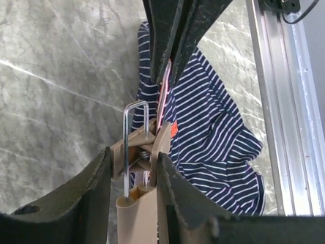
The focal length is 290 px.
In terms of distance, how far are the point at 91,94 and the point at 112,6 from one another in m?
0.10

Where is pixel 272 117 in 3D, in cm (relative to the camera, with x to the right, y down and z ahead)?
(14.1, -0.6, 37.6)

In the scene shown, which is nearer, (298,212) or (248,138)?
(248,138)

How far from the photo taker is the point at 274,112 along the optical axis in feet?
1.24

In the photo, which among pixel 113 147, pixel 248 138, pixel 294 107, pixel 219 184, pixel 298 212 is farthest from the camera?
pixel 294 107

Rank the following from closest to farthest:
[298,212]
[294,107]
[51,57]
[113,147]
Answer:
[113,147] → [51,57] → [298,212] → [294,107]

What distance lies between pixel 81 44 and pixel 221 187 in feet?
0.69

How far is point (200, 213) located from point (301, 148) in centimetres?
35.6

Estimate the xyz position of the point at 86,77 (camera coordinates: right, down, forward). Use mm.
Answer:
(-77, -45, 287)

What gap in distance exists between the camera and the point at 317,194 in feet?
1.25

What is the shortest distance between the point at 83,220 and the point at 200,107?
0.849ft

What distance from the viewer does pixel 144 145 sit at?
155 millimetres

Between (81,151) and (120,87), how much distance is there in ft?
0.26

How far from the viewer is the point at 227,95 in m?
0.35

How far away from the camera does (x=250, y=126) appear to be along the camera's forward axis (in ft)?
1.18

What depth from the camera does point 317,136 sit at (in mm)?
399

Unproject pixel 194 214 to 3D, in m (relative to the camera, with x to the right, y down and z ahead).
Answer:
(0.008, 0.023, 0.072)

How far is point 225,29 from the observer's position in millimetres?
373

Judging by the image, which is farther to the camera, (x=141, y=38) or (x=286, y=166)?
(x=286, y=166)

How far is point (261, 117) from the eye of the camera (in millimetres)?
369

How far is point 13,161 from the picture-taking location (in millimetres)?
245

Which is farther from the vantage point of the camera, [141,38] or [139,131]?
[141,38]

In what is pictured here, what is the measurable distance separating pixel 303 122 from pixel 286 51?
4.00 inches
